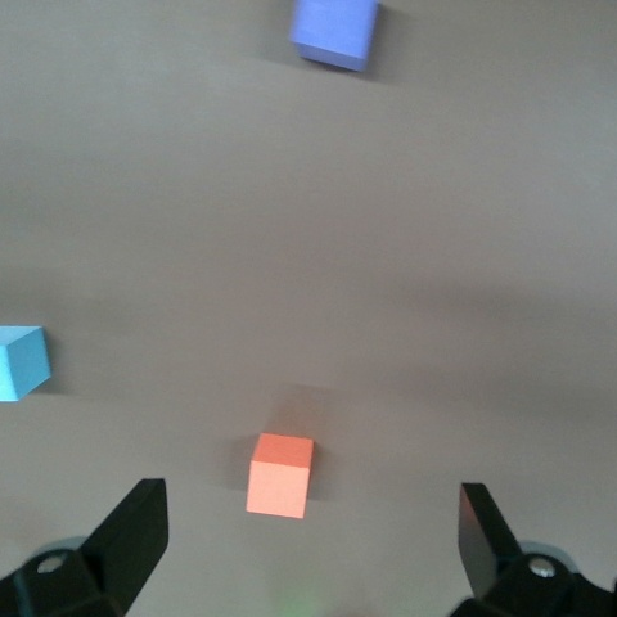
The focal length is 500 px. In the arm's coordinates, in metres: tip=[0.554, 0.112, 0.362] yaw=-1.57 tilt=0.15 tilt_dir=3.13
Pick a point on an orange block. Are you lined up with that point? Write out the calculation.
Orange block: pixel (283, 459)
Going straight down, the gripper lands at: (336, 276)
Offset right in the picture ≈ -0.058 m
Offset up in the picture ≈ -0.191 m
Picture right, in the arm's axes = (cos(yaw), sin(yaw)) = (cos(-1.57), sin(-1.57)) = (0.001, -1.000)
Picture up, in the arm's axes = (-sin(yaw), cos(yaw)) = (1.000, 0.001)
Move = offset right · picture right + offset up · picture up = -0.058 · (0.001, -1.000) + (-0.191) · (1.000, 0.001) = (-0.191, 0.058) m
Goal = tip + move = (0.554, 0.112) + (-0.191, 0.058) = (0.363, 0.170) m
Distance to move = √((-0.191)² + 0.058²) = 0.200 m
Lined up (within 0.02 m)? 0.200 ≥ 0.02, so no
